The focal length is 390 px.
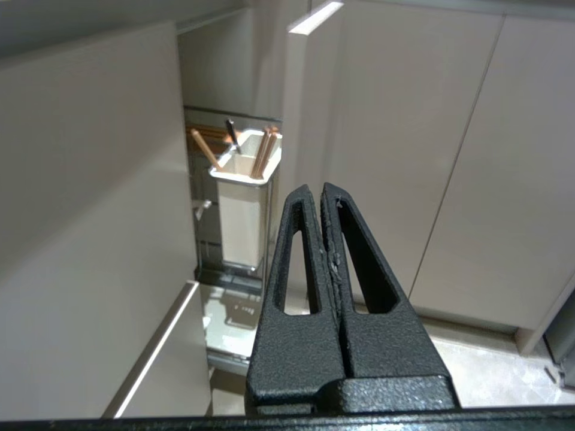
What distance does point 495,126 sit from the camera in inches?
28.09

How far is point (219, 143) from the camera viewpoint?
619 mm

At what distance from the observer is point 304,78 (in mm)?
384

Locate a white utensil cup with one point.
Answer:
(245, 168)

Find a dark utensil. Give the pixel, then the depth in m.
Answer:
[232,133], 0.626 m

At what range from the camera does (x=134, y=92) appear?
337 millimetres

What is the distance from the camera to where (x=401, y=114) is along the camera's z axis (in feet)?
2.439

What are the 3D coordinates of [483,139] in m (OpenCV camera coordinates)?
(0.368, -0.144, 0.731)

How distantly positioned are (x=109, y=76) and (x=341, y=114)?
535 mm

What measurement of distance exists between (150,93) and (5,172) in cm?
16.6

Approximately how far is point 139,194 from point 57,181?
11.2 cm

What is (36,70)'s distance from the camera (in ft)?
0.763

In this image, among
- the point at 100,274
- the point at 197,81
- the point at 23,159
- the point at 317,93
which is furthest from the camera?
the point at 197,81

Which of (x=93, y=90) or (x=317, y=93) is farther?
(x=317, y=93)

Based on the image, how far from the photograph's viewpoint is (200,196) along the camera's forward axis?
0.638 meters

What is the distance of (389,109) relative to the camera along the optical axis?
0.744m

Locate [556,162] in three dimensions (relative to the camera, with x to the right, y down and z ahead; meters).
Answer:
(0.501, -0.099, 0.720)

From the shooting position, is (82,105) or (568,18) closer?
(82,105)

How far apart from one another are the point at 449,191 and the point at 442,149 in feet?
0.319
